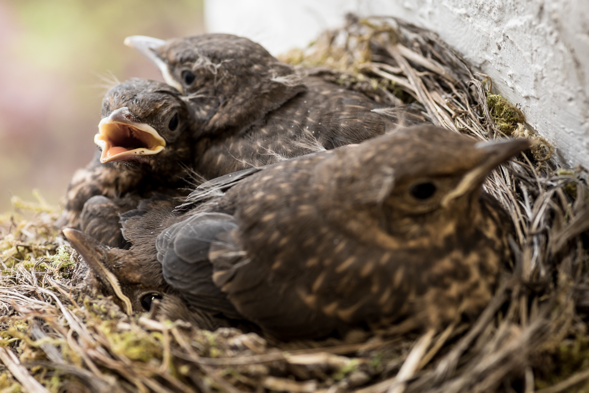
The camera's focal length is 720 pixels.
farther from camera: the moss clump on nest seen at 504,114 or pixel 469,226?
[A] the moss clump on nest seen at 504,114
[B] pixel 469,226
A
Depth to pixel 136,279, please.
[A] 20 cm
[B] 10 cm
A
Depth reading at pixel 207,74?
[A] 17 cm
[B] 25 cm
B
